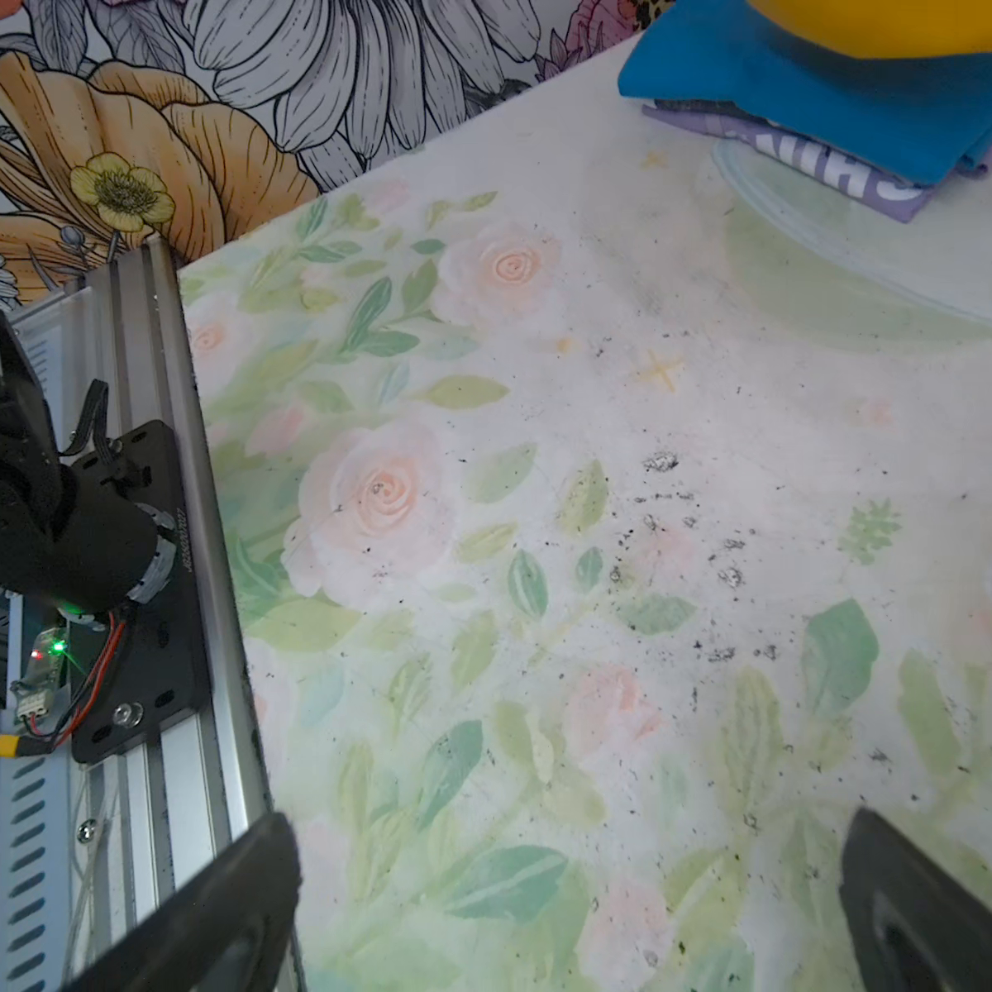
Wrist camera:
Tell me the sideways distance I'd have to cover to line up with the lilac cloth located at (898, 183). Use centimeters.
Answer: right 20 cm
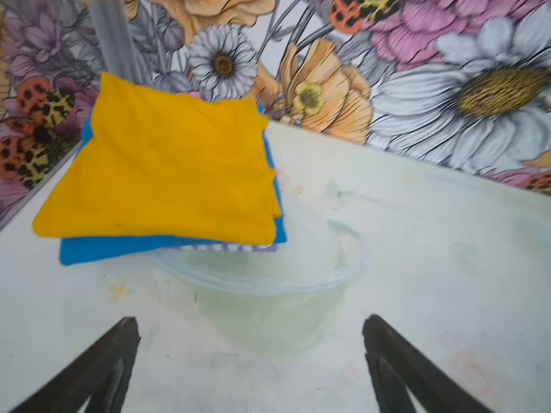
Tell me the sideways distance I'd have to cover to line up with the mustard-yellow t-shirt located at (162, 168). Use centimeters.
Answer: left 10 cm
